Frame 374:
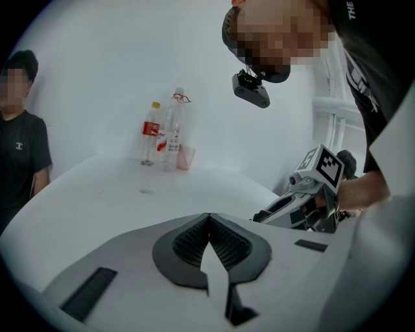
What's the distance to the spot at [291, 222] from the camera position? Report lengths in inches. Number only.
4.3
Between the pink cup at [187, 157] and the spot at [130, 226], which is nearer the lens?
spot at [130, 226]
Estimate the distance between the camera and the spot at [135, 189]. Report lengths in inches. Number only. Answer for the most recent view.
8.3
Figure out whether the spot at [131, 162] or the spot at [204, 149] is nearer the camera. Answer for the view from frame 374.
spot at [131, 162]
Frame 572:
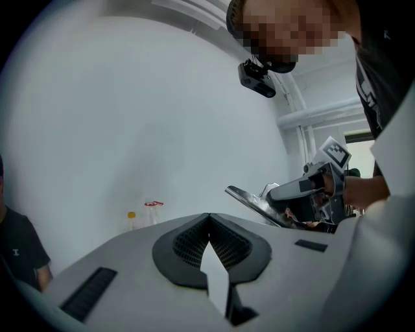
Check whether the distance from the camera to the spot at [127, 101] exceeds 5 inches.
Yes
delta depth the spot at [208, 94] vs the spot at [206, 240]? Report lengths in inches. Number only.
11.3
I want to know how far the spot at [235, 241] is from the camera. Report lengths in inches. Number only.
2.5
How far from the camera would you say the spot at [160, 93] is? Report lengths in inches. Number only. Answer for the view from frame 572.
11.7
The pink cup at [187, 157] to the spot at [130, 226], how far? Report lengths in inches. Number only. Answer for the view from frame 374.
13.3
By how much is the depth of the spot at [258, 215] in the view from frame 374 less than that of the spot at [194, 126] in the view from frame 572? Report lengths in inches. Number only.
7.7
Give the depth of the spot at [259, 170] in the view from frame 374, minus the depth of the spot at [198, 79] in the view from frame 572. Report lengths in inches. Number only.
14.0
